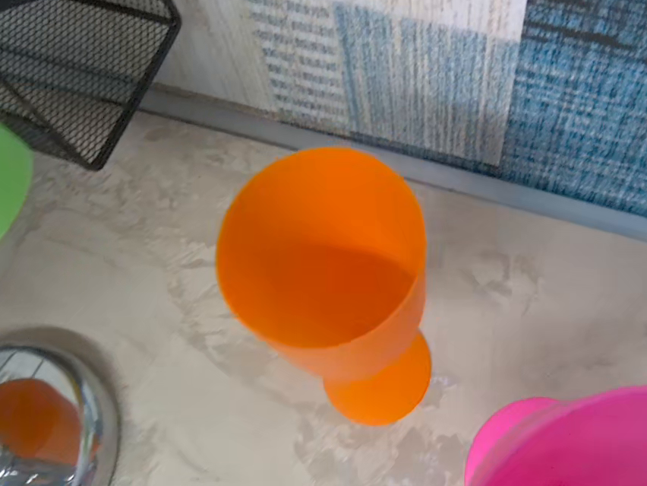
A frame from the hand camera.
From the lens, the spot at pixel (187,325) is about 40 centimetres away.
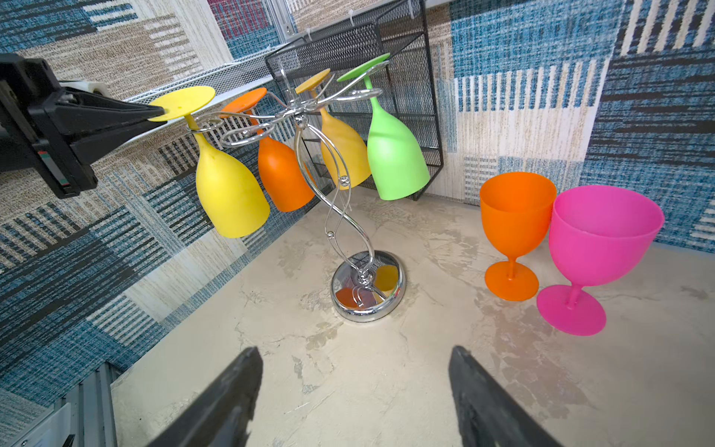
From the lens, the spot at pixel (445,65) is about 47 centimetres away.
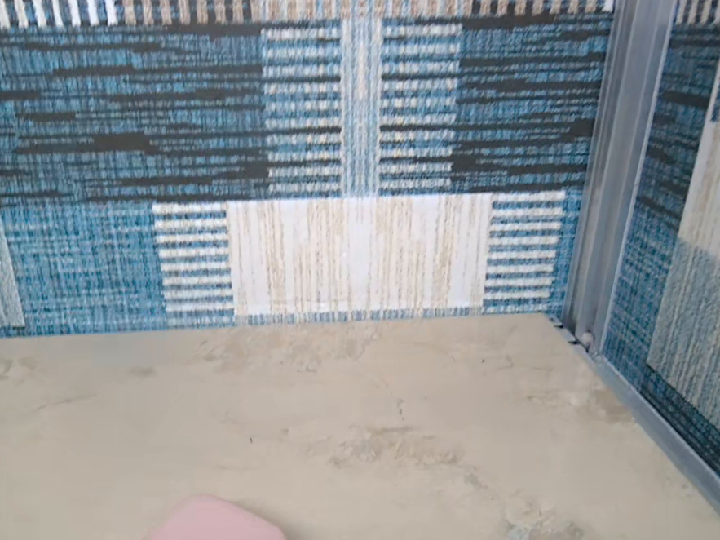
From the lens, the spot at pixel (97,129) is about 48 centimetres away.
